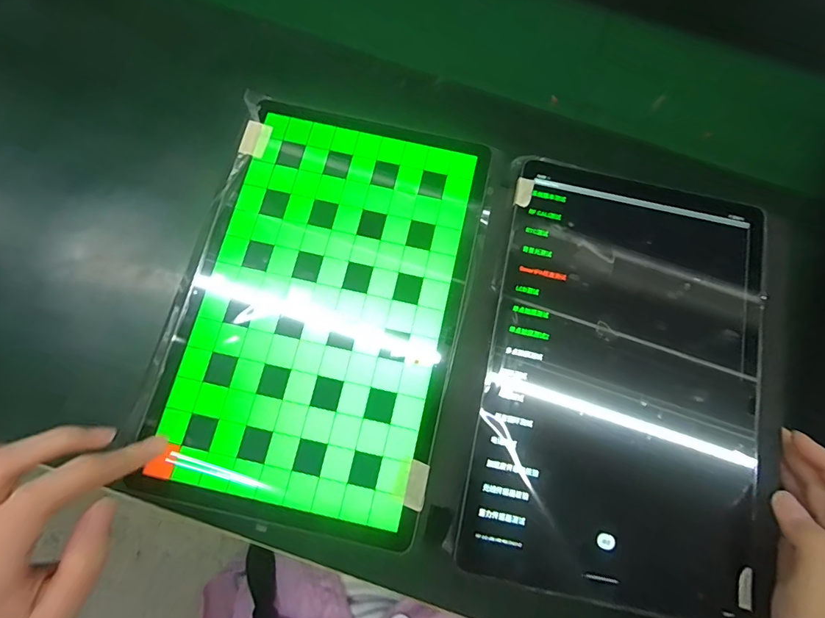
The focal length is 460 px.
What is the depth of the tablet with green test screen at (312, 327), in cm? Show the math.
Edge pixels: (359, 122), (273, 521)
Real size ≈ 25.5 cm
Size in pixels = √((359 - 273)² + (521 - 122)²) = 408 px
Depth = focal length · real size / size in pixels = 460 · 25.5 / 408 = 28.8 cm
